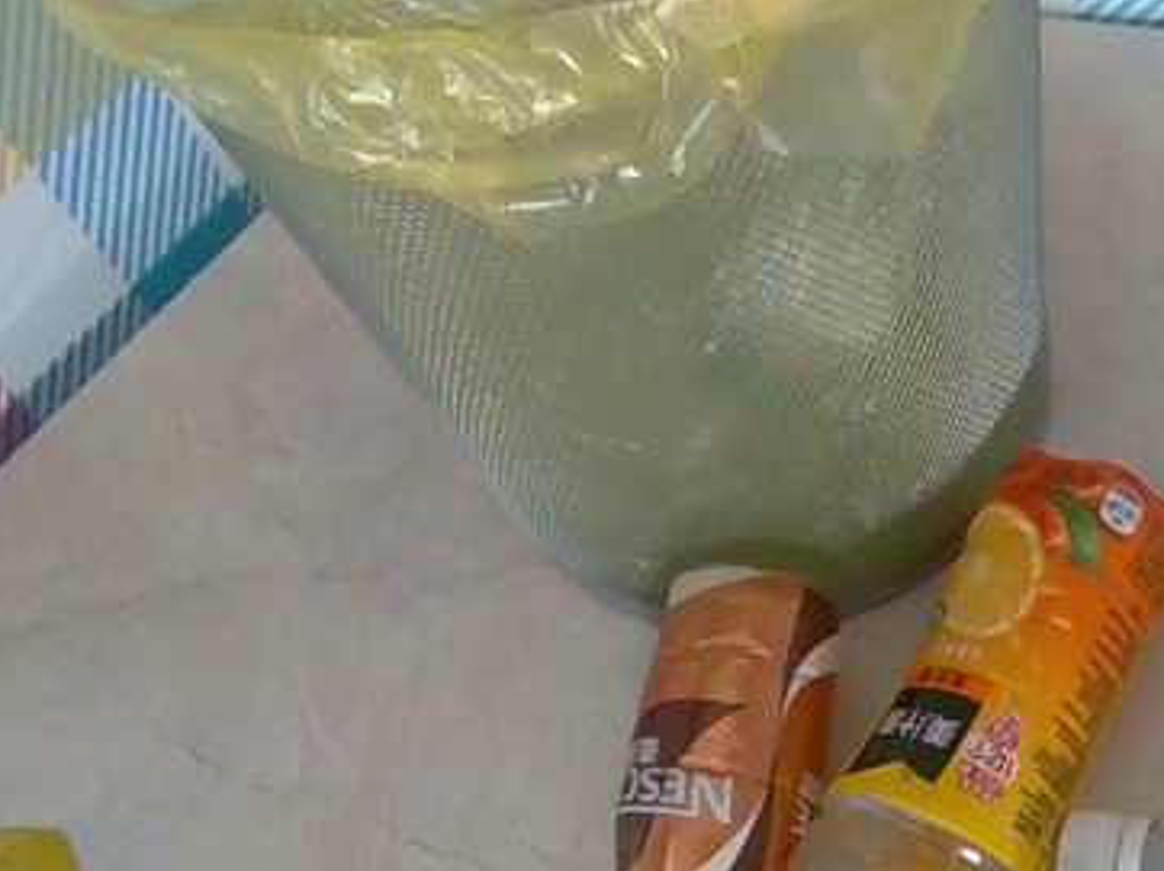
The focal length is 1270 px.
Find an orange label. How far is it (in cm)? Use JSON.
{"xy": [1065, 583], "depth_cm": 34.8}
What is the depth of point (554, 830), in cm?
40.9
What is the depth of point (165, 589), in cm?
53.4
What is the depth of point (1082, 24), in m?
0.605
